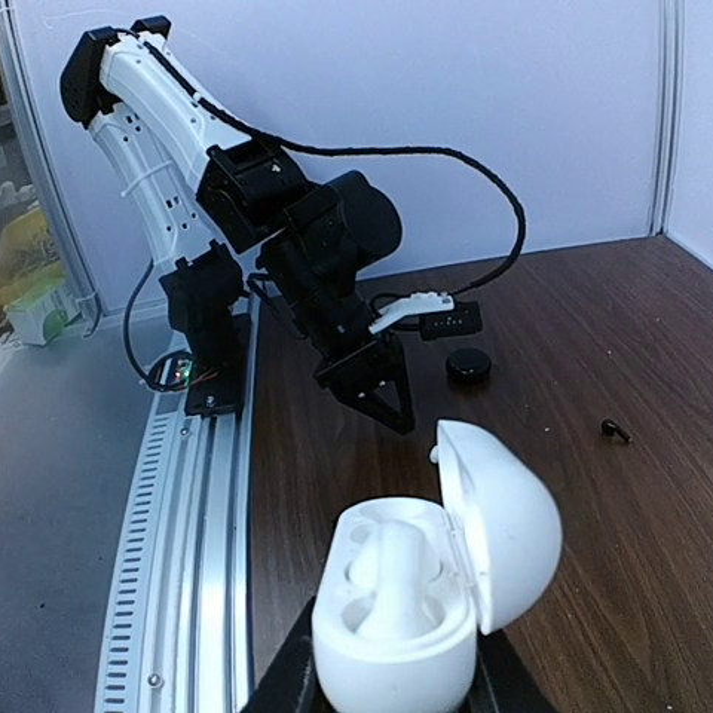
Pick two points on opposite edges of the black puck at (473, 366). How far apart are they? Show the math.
Actual size ≈ 4.8 cm
Opposite edges: (446, 366), (490, 366)
Size in pixels = 490 - 446 = 44 px
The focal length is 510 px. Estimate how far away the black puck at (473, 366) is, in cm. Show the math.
Depth = focal length · actual size / size in pixels = 510 · 4.8 / 44 = 55.6 cm
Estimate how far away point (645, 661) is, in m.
0.273
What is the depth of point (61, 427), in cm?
53.9
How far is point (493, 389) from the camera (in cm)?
52.2
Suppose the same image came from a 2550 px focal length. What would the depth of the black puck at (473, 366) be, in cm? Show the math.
Depth = focal length · actual size / size in pixels = 2550 · 4.8 / 44 = 278.2 cm
